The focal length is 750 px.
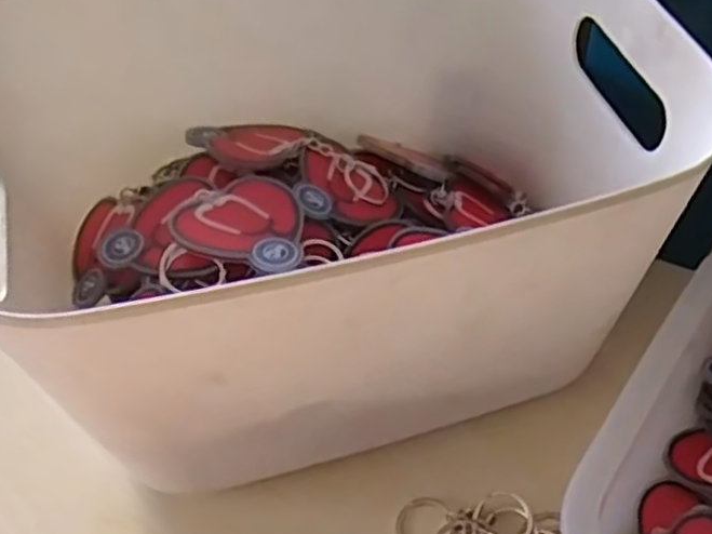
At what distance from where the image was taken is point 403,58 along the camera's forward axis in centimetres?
37.3

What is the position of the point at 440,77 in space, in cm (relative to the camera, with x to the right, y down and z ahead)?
(4.3, -9.5, 37.9)

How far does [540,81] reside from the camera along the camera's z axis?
347 mm

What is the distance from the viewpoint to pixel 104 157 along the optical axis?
1.151 ft

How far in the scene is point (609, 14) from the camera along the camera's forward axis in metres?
0.295

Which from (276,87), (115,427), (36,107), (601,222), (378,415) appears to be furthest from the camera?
(276,87)

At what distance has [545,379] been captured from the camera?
319mm

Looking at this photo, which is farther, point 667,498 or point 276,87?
point 276,87

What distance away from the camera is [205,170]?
343 millimetres

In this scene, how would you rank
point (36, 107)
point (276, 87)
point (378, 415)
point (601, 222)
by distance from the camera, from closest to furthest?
point (601, 222)
point (378, 415)
point (36, 107)
point (276, 87)

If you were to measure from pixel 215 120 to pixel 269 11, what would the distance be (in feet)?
0.191

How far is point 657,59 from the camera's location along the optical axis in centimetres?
27.3

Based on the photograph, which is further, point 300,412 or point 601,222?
point 300,412

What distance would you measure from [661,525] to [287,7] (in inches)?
10.72

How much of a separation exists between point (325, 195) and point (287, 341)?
0.122 m

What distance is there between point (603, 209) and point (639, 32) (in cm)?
10.2

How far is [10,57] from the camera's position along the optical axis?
302mm

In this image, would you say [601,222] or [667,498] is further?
[667,498]

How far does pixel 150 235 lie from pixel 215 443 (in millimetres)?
89

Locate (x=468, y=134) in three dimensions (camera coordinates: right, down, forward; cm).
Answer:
(6.0, -6.9, 39.3)

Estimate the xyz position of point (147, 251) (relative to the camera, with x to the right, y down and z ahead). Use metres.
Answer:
(-0.081, -0.006, 0.301)

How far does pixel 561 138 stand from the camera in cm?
34.5

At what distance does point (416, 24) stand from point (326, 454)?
20.5cm
